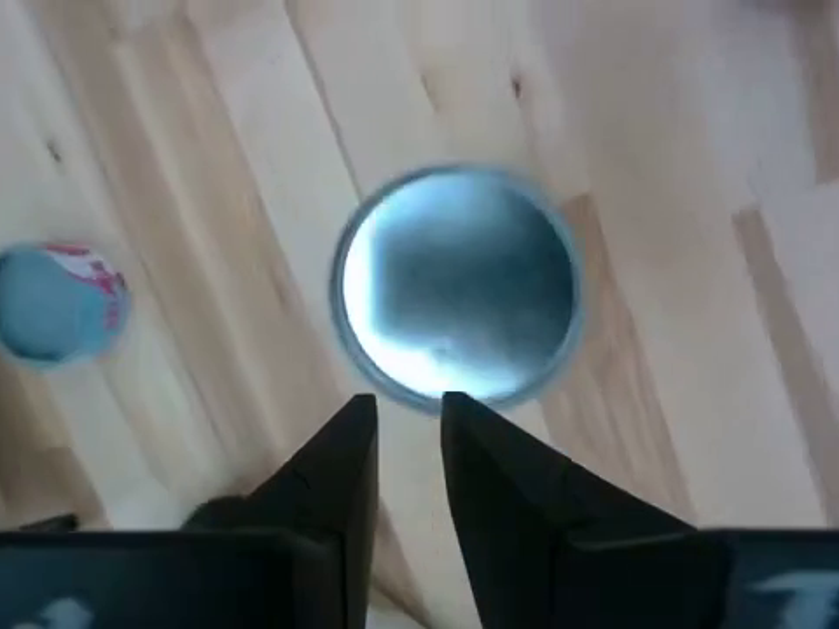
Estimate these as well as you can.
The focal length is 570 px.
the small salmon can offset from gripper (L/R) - 0.160 m to the left
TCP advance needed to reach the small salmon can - 0.174 m
